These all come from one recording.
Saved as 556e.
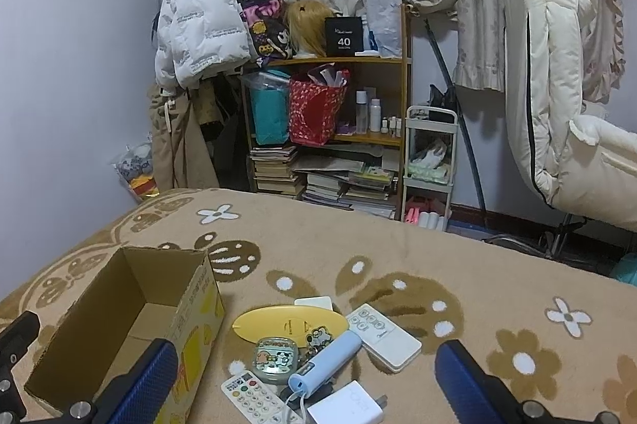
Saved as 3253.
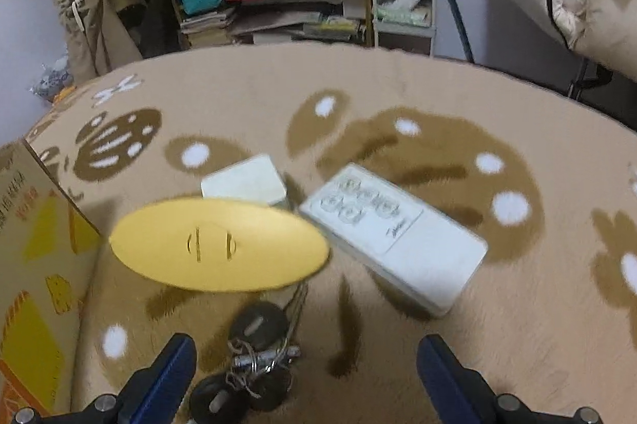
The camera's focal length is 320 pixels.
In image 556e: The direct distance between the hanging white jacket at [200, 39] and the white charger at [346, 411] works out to 1124 mm.
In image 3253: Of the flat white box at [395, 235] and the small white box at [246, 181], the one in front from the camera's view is the flat white box.
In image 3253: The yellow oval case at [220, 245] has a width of 55 mm.
